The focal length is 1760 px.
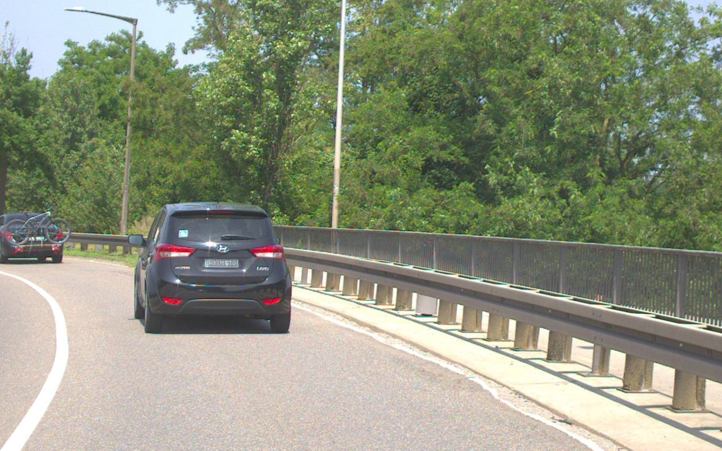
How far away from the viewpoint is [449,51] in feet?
144

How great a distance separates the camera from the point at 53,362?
17224 mm

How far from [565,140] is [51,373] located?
96.2 feet

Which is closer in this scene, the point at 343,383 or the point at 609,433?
the point at 609,433

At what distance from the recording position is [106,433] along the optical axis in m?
11.7

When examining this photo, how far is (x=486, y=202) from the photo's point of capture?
139 feet

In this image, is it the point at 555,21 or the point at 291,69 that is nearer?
the point at 555,21

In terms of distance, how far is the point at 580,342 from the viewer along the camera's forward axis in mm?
16418

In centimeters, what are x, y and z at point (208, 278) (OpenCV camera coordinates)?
(-176, 61, 2033)

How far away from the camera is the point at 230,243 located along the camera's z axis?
2071 centimetres

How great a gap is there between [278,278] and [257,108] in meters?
29.5

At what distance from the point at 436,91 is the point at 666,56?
6920 mm

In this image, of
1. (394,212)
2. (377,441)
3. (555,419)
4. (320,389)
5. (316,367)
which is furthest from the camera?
(394,212)

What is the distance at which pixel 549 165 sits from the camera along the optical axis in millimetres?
48930

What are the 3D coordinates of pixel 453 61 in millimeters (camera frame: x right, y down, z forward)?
(2295, -4038, 43705)

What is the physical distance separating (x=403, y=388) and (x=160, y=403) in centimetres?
243

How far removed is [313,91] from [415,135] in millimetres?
6725

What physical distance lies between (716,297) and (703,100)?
2370 cm

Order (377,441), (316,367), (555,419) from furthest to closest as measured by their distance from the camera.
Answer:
(316,367) → (555,419) → (377,441)

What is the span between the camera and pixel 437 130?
43407 millimetres

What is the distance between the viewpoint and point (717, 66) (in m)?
43.3

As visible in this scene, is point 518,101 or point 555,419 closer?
point 555,419

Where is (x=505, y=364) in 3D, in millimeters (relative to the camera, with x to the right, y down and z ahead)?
(1355, 1296, 16571)
